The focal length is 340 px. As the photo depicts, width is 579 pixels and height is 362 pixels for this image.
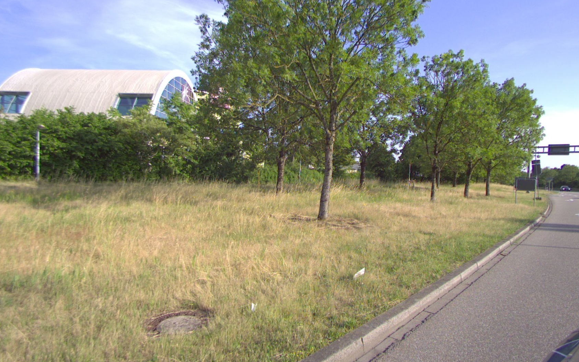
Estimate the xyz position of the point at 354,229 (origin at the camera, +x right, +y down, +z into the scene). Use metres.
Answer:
(1.86, 1.35, 9.76)

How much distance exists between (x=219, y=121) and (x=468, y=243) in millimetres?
17196

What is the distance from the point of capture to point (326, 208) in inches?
556

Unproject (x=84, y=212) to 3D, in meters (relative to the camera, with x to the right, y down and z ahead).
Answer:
(-5.90, 0.86, 9.81)

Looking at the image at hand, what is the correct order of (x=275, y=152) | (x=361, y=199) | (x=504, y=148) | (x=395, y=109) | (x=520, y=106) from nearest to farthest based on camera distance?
1. (x=395, y=109)
2. (x=361, y=199)
3. (x=275, y=152)
4. (x=520, y=106)
5. (x=504, y=148)

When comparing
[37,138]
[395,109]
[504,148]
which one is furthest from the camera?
[504,148]

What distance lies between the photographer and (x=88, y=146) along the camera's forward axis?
22.5 m

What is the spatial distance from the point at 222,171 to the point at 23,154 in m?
15.2

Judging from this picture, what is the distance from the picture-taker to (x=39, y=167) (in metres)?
21.3

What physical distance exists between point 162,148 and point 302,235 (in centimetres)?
2361

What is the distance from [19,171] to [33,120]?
3.48 metres

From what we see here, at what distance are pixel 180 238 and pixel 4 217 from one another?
15.2ft

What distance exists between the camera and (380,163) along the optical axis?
58097 millimetres

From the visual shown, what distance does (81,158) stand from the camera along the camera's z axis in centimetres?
2314

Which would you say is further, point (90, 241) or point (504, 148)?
point (504, 148)

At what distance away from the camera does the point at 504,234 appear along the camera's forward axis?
9.01 meters

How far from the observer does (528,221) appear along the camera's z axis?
1217cm

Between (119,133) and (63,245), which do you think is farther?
(119,133)

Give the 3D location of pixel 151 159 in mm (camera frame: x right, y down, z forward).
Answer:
(-11238, -1646, 27644)

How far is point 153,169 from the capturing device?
28083 mm

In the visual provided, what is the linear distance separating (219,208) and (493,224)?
348 inches

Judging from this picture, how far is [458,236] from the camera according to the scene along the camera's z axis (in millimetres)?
8275

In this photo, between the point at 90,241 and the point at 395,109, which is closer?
the point at 90,241
